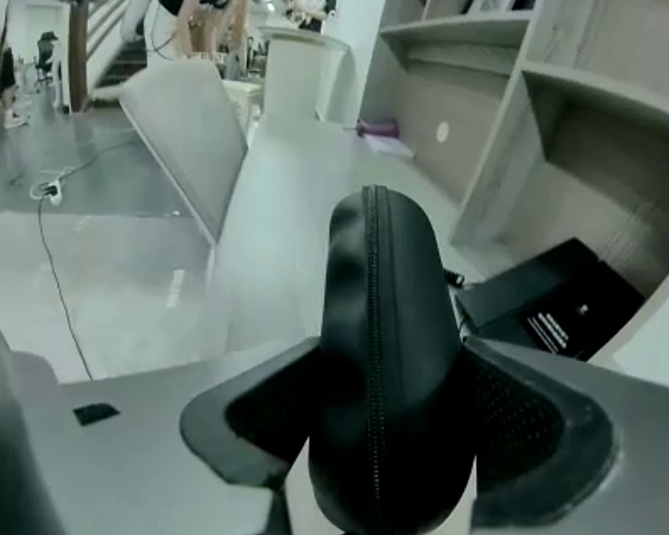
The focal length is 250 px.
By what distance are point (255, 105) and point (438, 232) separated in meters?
1.54

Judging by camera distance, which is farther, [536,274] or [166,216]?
[166,216]

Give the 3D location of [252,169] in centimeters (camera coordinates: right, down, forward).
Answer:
(-16.1, -17.9, 46.3)

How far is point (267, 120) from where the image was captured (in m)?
0.73

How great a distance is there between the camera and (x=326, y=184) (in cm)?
46.5

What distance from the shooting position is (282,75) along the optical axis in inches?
42.15

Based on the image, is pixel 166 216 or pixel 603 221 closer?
pixel 603 221

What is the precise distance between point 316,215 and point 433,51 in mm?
579

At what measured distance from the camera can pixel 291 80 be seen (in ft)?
3.58

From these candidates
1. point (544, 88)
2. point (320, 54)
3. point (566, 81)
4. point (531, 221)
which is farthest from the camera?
point (320, 54)

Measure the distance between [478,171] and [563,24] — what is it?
235 mm

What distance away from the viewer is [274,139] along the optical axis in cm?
60.9

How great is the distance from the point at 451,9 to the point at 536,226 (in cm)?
49.9

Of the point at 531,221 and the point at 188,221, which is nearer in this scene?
the point at 531,221

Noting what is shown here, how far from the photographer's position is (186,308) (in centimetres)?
107.1

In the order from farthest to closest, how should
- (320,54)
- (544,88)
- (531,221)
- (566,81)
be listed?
(320,54), (531,221), (544,88), (566,81)

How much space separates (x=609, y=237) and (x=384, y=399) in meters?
0.36

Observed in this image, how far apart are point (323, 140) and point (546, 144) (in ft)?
1.81

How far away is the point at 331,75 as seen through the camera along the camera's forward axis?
4.830 feet

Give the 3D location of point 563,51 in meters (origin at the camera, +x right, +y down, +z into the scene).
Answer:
(0.283, -0.269, 0.166)

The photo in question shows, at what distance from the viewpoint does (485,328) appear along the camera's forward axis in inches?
8.99

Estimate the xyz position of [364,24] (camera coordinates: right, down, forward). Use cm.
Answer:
(9.4, -130.6, 100.1)

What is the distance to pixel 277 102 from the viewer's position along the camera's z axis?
117.8cm
